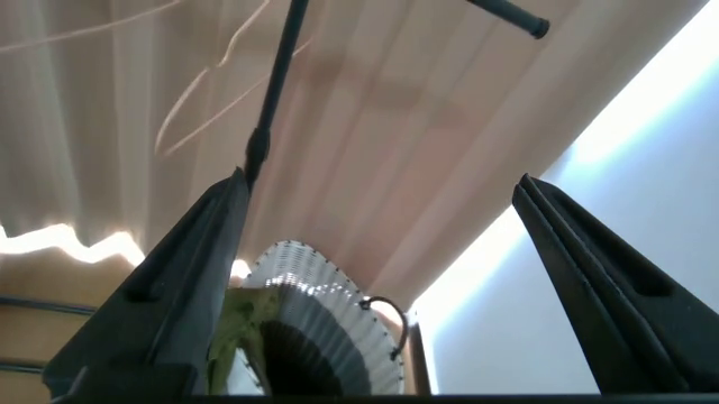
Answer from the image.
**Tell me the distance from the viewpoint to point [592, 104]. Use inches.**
about 33.6in

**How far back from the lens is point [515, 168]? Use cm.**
about 101.2cm

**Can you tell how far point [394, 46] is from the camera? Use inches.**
about 31.4in

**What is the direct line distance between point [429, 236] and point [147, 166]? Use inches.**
about 34.5in

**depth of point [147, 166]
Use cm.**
about 95.1cm

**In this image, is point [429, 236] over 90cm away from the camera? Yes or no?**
yes

